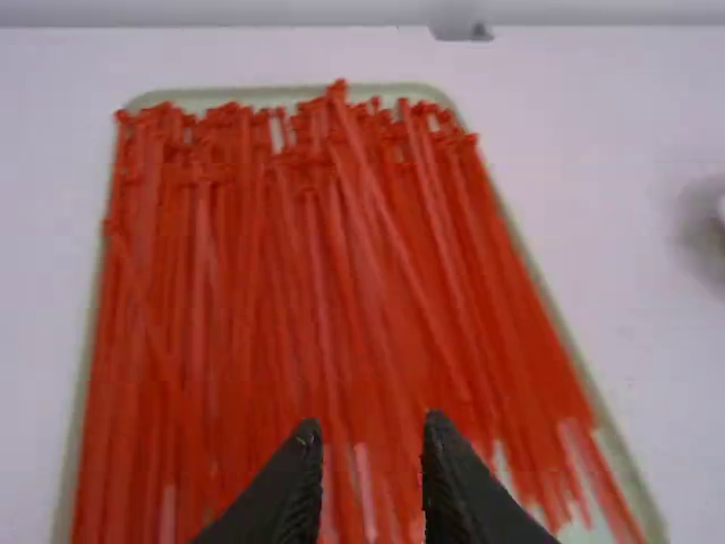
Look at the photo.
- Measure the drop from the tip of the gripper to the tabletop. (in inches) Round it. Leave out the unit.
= 5
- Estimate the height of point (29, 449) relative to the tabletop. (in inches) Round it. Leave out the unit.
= 0
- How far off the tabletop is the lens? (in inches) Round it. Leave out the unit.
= 9
